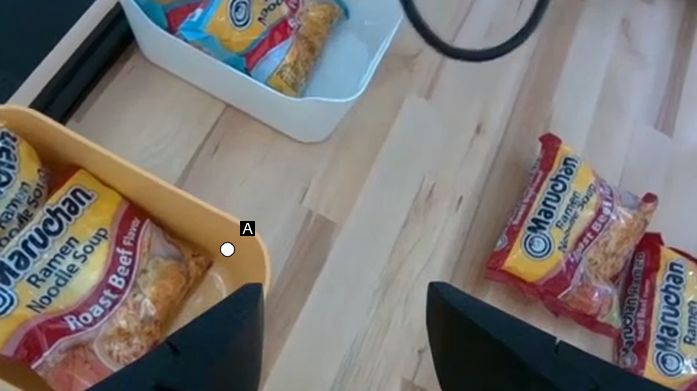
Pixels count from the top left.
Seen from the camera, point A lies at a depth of 31.5 centimeters.
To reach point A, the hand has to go left.
